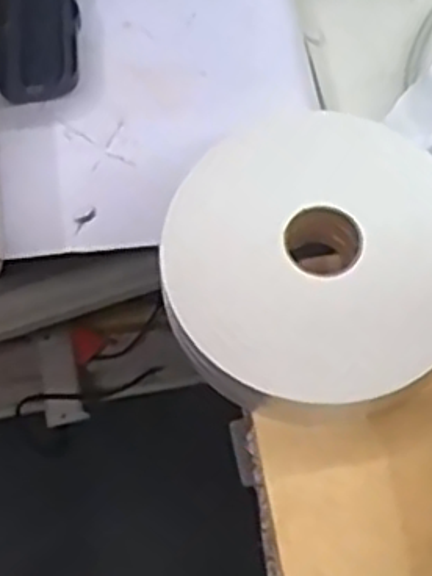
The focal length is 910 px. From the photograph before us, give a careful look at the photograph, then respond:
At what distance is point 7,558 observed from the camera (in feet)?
4.26

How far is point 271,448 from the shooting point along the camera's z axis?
1.559 feet

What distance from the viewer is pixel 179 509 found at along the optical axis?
1.28m

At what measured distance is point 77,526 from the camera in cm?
130.7

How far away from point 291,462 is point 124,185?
18.9 centimetres

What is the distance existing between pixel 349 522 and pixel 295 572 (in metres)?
0.04

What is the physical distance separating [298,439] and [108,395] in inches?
24.10

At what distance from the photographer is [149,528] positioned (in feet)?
4.21

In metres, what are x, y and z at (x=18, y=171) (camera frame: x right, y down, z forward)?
(-0.118, -0.070, 0.548)

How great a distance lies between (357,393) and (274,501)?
7.1 centimetres

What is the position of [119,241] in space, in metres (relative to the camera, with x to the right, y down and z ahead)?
(-0.056, -0.028, 0.539)

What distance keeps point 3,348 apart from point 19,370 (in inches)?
1.20

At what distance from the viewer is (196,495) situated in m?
1.28

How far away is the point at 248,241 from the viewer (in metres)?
0.47

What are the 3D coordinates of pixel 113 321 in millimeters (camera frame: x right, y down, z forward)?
(-112, 36, 1022)

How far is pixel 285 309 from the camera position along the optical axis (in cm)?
46.0

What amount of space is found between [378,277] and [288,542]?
13.9cm

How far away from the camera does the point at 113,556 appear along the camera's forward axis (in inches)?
50.52
